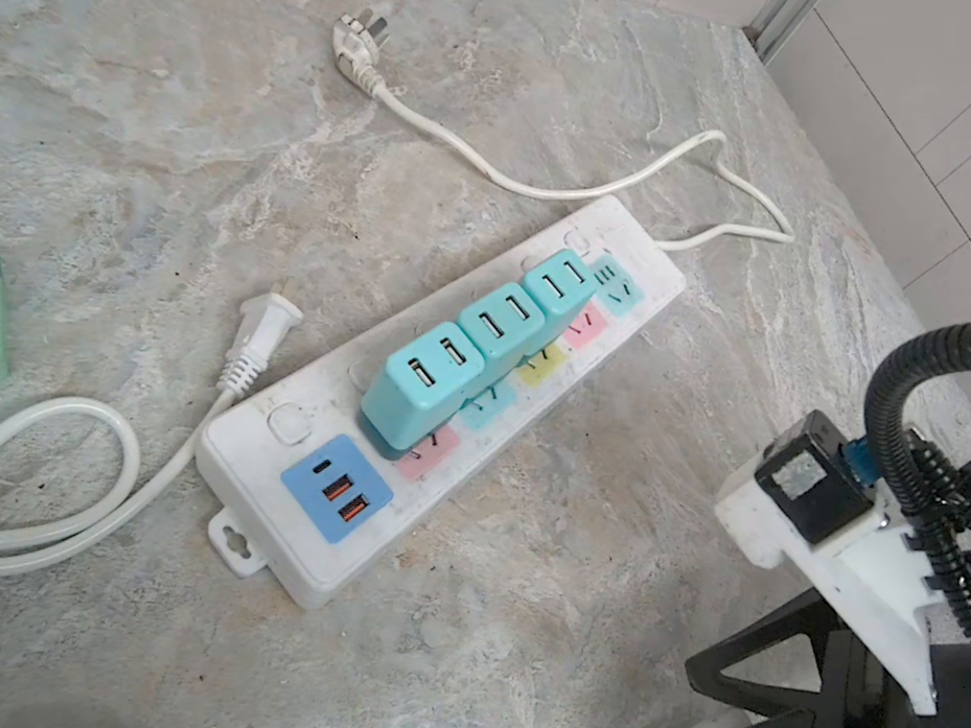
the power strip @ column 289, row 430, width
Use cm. 7.8 centimeters.
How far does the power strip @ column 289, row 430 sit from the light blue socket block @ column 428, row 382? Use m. 0.060 meters.
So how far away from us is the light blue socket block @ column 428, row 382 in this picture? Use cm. 26.9 centimeters.
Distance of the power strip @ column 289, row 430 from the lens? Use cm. 27.9 centimeters.
